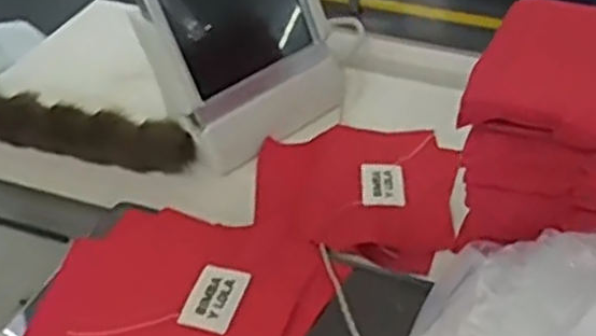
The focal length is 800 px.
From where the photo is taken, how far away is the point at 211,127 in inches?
26.86

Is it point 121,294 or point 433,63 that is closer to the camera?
point 121,294

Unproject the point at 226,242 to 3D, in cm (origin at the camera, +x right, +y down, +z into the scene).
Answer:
(-5.3, 5.7, 62.2)

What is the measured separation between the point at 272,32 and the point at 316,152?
0.359 ft

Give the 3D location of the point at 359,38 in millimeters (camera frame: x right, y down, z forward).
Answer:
(62, -130, 800)

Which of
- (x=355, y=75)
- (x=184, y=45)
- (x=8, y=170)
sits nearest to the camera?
(x=184, y=45)

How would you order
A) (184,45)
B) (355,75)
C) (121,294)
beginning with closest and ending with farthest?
(121,294), (184,45), (355,75)

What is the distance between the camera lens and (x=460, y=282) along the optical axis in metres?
0.457

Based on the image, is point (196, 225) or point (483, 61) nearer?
point (483, 61)

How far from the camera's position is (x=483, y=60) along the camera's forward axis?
1.768 feet

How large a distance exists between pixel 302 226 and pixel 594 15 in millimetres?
277

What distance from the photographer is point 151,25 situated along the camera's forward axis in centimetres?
65.1

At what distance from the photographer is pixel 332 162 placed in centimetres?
69.1

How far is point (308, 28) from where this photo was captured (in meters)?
0.716

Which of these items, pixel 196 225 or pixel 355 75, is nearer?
pixel 196 225

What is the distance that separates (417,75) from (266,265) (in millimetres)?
286

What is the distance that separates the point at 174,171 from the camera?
0.702 meters

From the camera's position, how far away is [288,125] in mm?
719

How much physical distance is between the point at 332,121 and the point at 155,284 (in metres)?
0.231

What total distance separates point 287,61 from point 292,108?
0.134 feet

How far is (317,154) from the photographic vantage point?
0.699m

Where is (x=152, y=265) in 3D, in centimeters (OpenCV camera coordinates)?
(-10.4, 7.1, 60.0)

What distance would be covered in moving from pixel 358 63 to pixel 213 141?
199mm
